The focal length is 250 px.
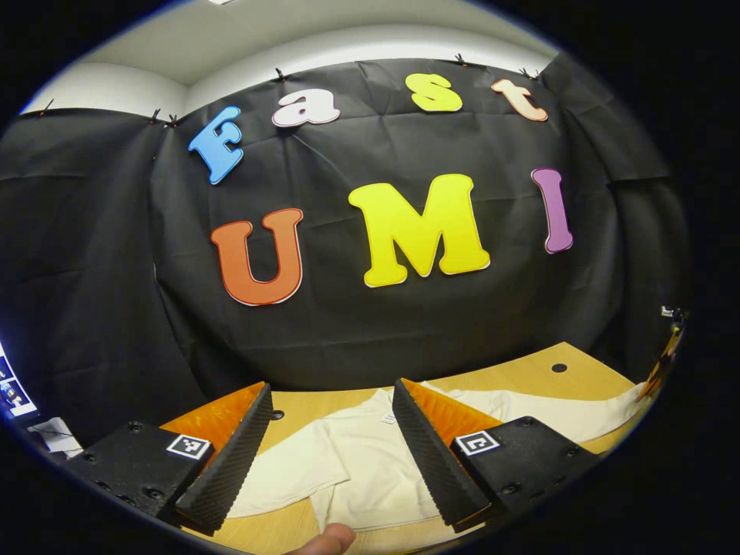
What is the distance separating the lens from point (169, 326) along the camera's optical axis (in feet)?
2.123

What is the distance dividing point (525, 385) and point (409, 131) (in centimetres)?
87.6

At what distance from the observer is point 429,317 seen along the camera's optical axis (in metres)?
0.634

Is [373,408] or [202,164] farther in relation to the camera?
[202,164]

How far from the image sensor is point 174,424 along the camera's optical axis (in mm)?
63

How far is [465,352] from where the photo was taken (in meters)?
0.654

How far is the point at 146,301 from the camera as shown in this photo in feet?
1.940

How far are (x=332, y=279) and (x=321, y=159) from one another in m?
0.394

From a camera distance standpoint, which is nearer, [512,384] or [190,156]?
[512,384]

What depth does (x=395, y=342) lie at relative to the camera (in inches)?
25.51

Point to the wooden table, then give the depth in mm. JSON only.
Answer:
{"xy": [522, 374], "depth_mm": 568}

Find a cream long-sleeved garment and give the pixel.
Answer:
(368, 470)

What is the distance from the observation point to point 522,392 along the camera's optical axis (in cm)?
48.6

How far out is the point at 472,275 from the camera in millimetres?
612

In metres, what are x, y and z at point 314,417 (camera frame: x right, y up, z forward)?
(-0.132, -0.413, 0.533)

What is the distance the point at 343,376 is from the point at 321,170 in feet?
2.222

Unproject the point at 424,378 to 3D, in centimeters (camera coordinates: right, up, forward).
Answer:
(16.9, -33.4, 66.5)

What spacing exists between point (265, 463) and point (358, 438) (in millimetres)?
211
